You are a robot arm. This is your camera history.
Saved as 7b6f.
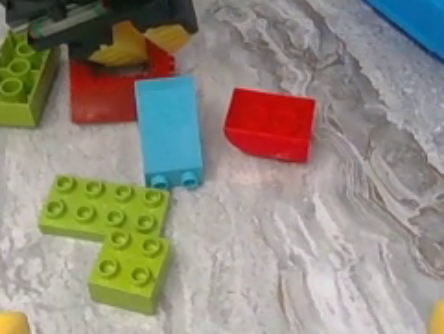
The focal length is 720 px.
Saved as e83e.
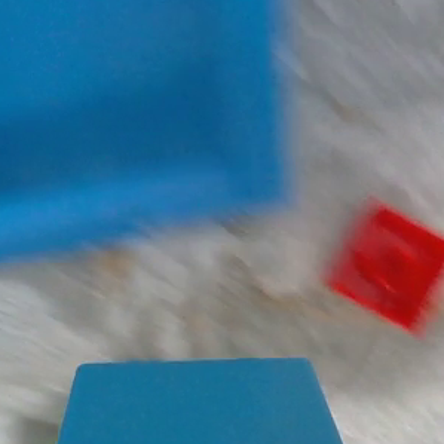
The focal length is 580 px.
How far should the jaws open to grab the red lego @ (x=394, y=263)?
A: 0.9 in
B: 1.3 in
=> B
